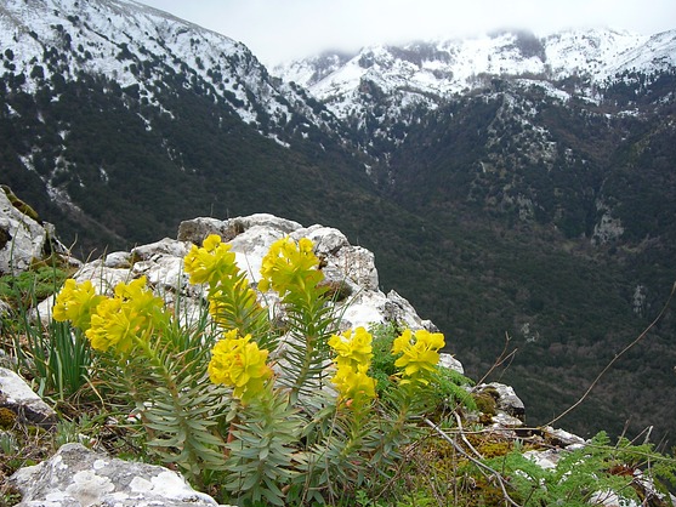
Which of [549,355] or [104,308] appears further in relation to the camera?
[549,355]

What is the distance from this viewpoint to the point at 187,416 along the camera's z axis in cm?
202

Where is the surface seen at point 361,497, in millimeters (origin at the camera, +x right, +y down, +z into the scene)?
(91, 982, 2058)

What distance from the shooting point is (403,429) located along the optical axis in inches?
89.8

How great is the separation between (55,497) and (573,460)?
2.24 m

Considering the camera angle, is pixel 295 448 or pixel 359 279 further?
pixel 359 279

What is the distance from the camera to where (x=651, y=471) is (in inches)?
101

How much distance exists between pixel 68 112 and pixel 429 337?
86429mm

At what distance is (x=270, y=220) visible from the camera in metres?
7.94

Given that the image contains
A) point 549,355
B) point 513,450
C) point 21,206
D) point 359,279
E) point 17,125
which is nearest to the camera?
point 513,450

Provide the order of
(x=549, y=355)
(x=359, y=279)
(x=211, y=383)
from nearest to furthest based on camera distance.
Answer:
(x=211, y=383) < (x=359, y=279) < (x=549, y=355)

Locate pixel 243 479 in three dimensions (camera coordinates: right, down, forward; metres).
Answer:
(-0.38, 0.90, 2.03)

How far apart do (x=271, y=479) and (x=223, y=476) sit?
0.25 m

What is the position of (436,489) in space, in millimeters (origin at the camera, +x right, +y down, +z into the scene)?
(483, 1165, 2542)

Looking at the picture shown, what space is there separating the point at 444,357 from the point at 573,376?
7890cm

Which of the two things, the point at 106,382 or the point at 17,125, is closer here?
the point at 106,382

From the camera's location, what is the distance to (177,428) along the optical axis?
6.64ft

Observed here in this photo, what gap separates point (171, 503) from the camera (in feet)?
4.75

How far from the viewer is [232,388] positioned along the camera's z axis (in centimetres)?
223

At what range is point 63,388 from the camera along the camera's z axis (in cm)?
327

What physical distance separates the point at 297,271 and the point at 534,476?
1.43m

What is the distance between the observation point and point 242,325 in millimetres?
2466

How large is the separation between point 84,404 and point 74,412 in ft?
0.44
